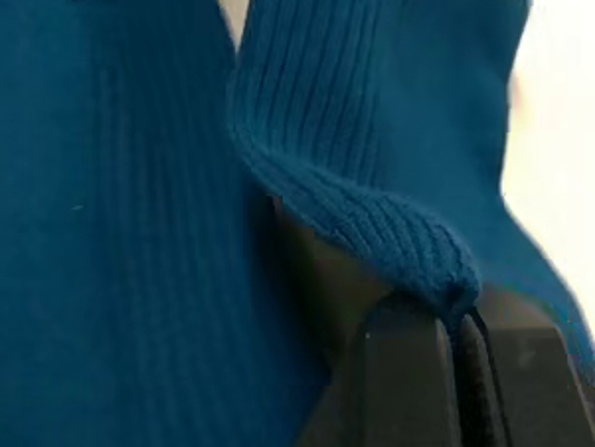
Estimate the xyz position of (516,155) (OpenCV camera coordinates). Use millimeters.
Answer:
(54, -17, 187)

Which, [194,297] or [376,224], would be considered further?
[194,297]

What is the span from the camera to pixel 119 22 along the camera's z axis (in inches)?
6.96

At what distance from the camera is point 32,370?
0.131 metres

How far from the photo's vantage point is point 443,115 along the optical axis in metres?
0.160

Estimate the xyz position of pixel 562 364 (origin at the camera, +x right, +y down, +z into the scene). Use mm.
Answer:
(24, 13, 69)

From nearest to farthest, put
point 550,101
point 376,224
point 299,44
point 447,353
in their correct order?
point 447,353 → point 376,224 → point 299,44 → point 550,101

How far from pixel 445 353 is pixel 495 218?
0.103m

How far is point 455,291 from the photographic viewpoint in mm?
82

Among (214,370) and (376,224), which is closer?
(376,224)

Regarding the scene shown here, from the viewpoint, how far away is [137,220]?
149 millimetres

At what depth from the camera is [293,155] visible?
12.0cm

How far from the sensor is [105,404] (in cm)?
13.0

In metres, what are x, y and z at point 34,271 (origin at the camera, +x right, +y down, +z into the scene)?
(-0.046, 0.009, 0.140)

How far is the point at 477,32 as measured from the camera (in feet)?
0.552

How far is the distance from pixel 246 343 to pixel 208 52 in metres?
0.073

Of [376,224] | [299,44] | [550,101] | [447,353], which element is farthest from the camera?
[550,101]

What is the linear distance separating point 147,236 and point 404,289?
0.246ft

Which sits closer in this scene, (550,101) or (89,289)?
(89,289)

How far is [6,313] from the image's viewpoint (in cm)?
13.5
